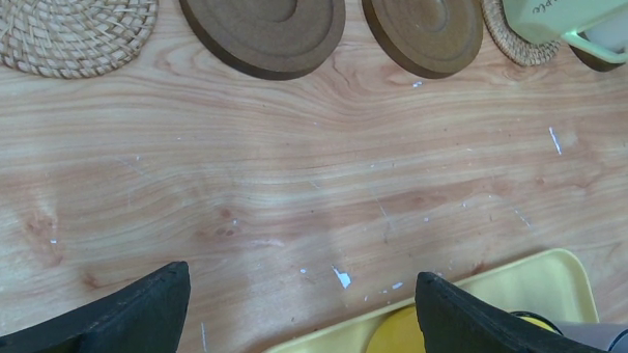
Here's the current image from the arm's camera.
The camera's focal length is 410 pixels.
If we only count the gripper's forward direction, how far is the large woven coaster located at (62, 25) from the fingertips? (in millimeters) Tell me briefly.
Approximately 128 mm.
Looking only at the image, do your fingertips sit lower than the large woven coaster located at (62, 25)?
Yes.
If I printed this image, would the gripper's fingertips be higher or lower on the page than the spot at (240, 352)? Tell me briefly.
The gripper's fingertips are higher in the image.
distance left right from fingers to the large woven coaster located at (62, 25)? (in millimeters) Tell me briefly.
Just about 126 mm to the left.
